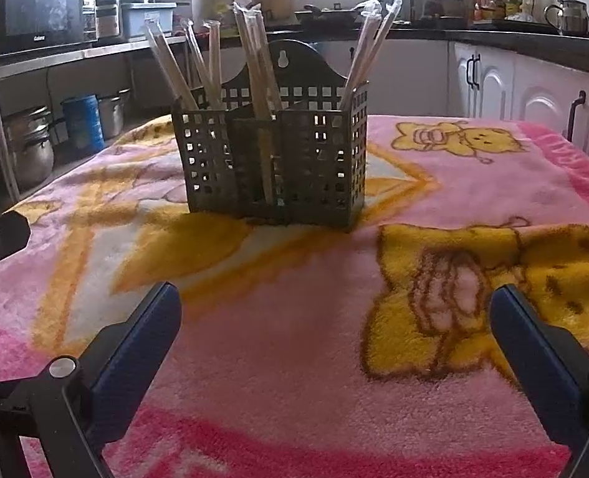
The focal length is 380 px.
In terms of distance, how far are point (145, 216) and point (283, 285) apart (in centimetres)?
19.1

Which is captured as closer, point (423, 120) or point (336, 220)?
point (336, 220)

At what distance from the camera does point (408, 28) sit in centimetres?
151.5

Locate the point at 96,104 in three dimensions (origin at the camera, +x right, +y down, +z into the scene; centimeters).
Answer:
(-68.3, -42.6, 111.5)

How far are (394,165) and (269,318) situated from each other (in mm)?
289

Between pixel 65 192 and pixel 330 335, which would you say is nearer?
pixel 330 335

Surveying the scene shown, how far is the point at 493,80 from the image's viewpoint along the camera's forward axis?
0.947 metres

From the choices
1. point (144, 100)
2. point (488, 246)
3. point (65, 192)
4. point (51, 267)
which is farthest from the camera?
point (144, 100)

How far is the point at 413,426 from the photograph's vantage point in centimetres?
16.3

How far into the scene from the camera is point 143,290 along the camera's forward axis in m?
0.277

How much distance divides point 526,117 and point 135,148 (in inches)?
33.21

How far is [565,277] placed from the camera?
225 millimetres

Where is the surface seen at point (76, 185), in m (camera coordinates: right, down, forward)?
(-0.318, -0.065, 0.488)

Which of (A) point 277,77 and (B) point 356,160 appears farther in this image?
(A) point 277,77

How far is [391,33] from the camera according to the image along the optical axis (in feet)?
4.861

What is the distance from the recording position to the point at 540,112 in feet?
2.172

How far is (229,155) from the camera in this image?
339 mm

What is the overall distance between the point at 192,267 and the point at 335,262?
0.113 meters

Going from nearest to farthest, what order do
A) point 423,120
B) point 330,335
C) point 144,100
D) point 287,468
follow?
point 287,468, point 330,335, point 423,120, point 144,100

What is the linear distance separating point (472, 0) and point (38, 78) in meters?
2.200

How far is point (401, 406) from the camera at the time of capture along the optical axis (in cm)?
17.6

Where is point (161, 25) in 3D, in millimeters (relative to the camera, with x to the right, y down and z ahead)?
(-650, -959, 1497)

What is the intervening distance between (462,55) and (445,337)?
1422 millimetres
